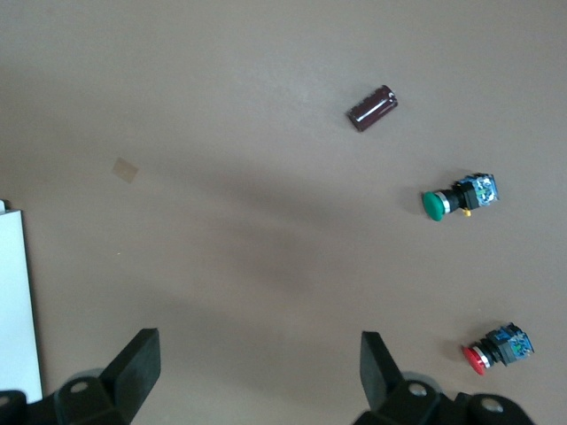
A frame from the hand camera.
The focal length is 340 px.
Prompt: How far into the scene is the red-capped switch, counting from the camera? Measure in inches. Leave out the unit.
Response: 17.8

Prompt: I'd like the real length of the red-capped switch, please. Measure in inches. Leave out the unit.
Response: 3.2

